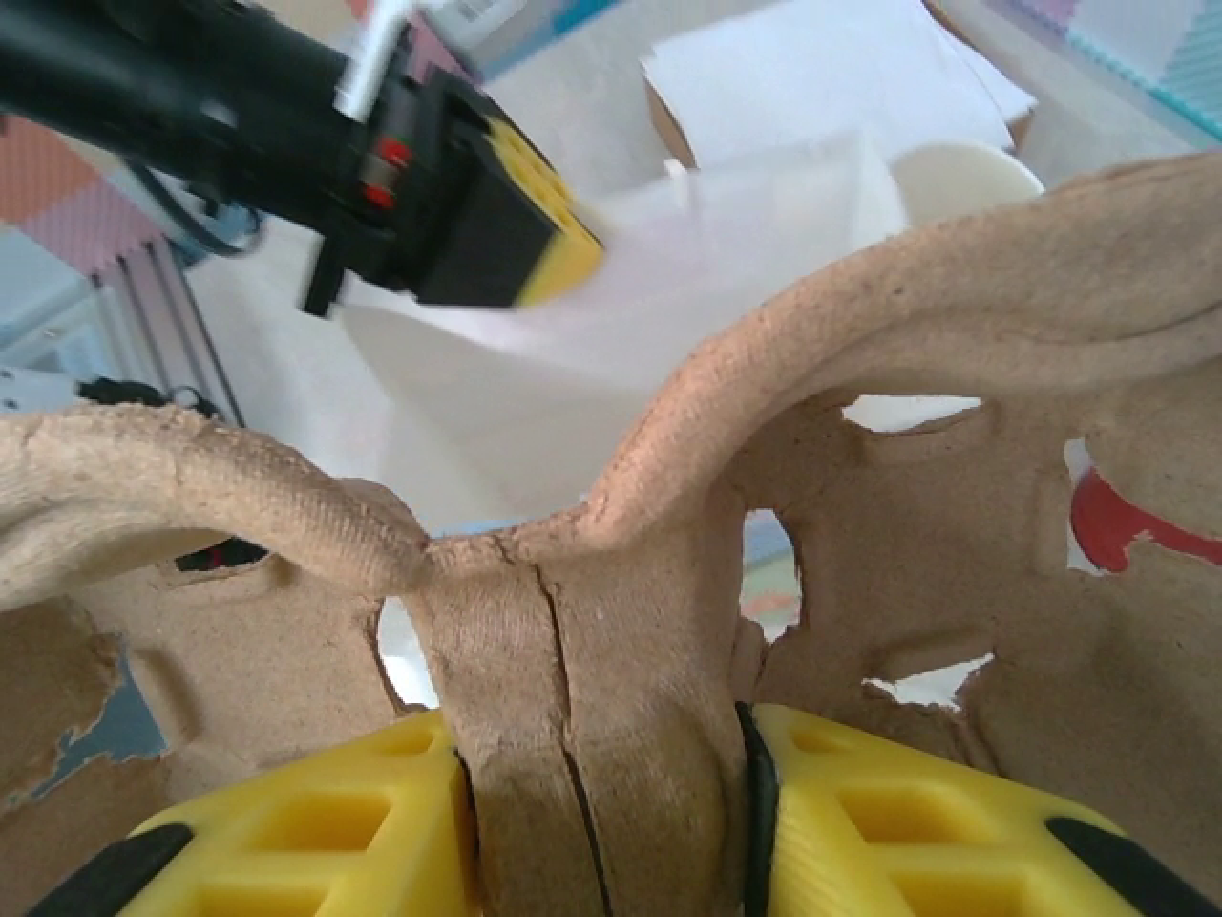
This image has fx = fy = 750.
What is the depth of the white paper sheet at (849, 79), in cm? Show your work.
Physical span ≈ 24.4 cm
Opposite edges: (654, 86), (1001, 75)
Span in the image = √((1001 - 654)² + (86 - 75)²) = 347 px
Depth = focal length · physical span / span in the image = 750 · 24.4 / 347 = 52.7 cm
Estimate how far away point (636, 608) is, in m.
0.072
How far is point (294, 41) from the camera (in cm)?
22.4
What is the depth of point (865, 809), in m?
0.069
